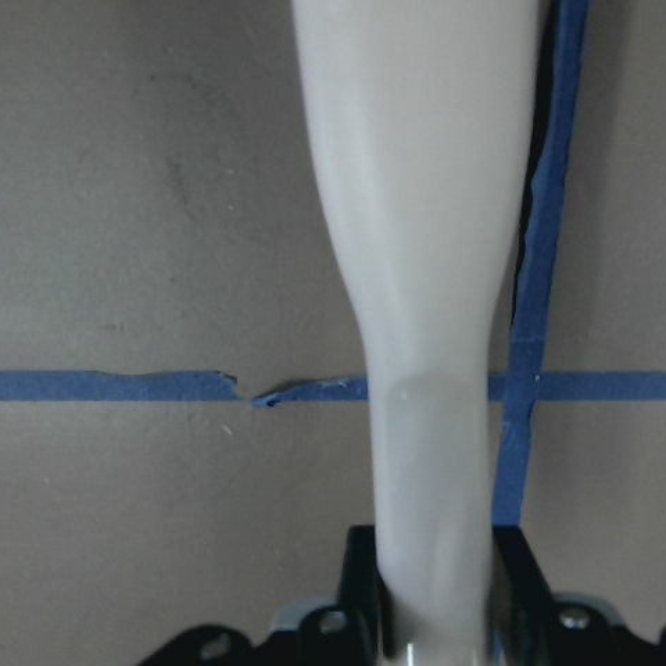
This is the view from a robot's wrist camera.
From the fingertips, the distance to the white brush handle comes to 113mm.
